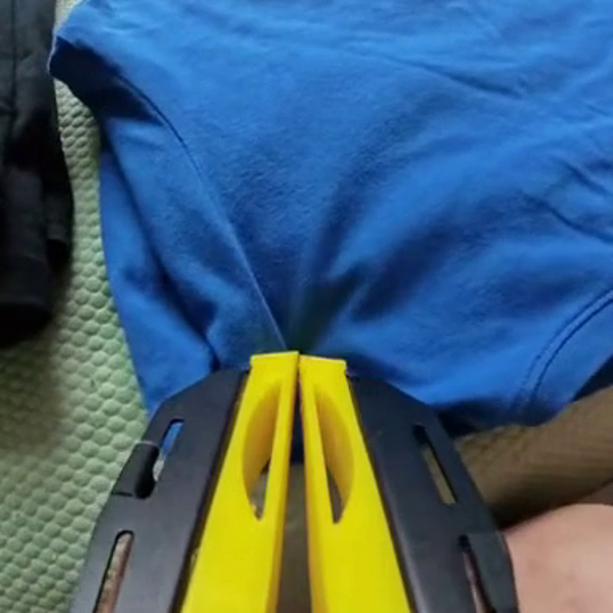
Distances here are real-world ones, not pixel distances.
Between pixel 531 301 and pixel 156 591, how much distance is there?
18.4cm

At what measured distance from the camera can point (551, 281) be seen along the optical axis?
18.9cm

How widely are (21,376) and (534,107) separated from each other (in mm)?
313

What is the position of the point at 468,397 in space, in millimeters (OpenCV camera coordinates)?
(67, 36, 175)

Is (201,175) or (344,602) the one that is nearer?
(344,602)

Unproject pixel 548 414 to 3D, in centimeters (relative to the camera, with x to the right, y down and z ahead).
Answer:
(10.9, 4.5, 17.9)

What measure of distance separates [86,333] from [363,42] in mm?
229

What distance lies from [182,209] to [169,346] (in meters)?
0.060

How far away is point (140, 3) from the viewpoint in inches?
10.02

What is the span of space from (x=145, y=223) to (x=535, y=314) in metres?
0.181

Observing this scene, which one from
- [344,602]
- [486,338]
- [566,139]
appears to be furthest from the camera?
[566,139]

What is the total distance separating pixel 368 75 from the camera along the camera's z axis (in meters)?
0.231

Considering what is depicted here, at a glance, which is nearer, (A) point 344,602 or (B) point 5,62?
(A) point 344,602

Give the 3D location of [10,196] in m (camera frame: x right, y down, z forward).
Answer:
(-0.128, -0.052, 0.169)

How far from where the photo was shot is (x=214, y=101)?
0.220 m

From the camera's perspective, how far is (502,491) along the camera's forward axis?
19.7 cm

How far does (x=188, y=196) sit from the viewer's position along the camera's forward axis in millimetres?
193

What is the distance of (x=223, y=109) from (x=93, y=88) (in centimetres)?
7.7

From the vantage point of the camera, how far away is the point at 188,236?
0.617 ft

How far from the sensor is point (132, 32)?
23.7 centimetres

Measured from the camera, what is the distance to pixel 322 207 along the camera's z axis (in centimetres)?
19.8

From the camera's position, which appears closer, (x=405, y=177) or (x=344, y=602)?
(x=344, y=602)

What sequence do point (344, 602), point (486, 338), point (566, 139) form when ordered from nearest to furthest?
point (344, 602) < point (486, 338) < point (566, 139)
